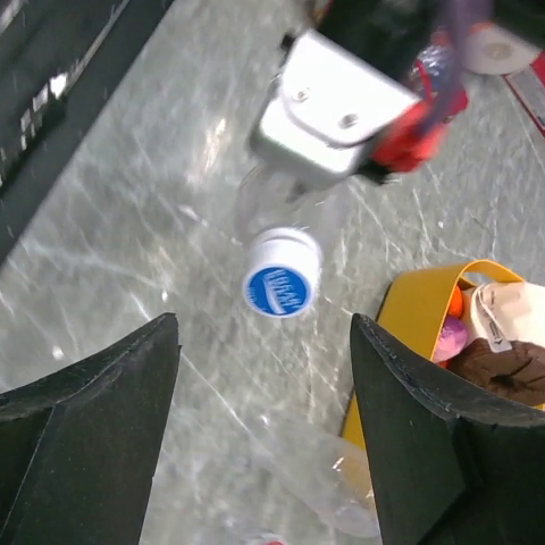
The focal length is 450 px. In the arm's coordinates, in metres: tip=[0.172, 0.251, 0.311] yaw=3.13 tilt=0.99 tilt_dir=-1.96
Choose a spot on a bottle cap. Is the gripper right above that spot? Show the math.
Bottle cap: at (284, 275)
Spot straight below the gripper: (113, 293)
Error right in the image ≈ 0.018 m
Error up in the image ≈ 0.016 m
Image right, in the arm's axes = (cos(yaw), sin(yaw)) = (cos(3.13), sin(3.13)) = (-1.000, 0.012)
Image up, in the arm's axes = (-sin(yaw), cos(yaw)) = (-0.012, -1.000)
Move = error right × image right + error up × image up = 0.018 × (-1.000, 0.012) + 0.016 × (-0.012, -1.000) = (-0.018, -0.016) m
New position = tip + move = (0.172, 0.251) + (-0.018, -0.016) = (0.154, 0.235) m
Length of the move = √((-0.018)² + (-0.016)²) = 0.024 m
Lined up (within 0.02 m)? 0.024 ≥ 0.02, so no
